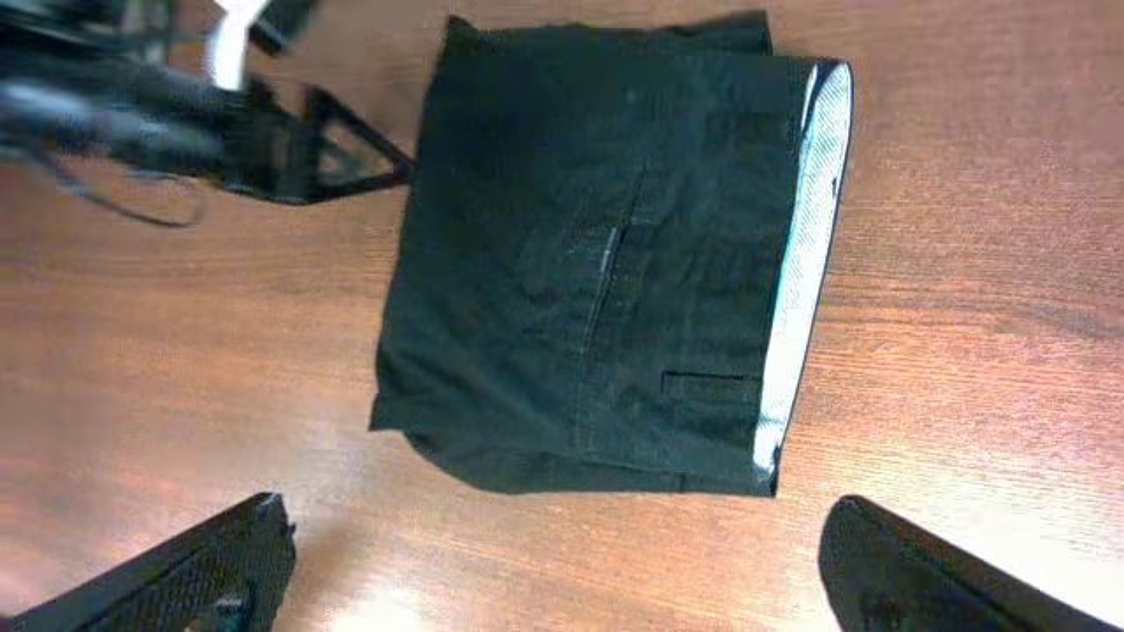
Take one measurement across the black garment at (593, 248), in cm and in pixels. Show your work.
Physical span ≈ 26.4 cm
Opposite edges: (403, 230), (779, 267)
Span in the image = √((779 − 403)² + (267 − 230)²) = 378 px
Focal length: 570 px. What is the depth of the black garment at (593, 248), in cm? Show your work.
Distance from the camera = focal length × physical span ÷ span in the image = 570 × 26.4 ÷ 378 = 39.8 cm
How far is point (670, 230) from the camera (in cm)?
36.1
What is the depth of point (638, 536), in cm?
35.0
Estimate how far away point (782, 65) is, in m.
0.342
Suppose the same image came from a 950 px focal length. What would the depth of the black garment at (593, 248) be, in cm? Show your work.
Distance from the camera = focal length × physical span ÷ span in the image = 950 × 26.4 ÷ 378 = 66.3 cm
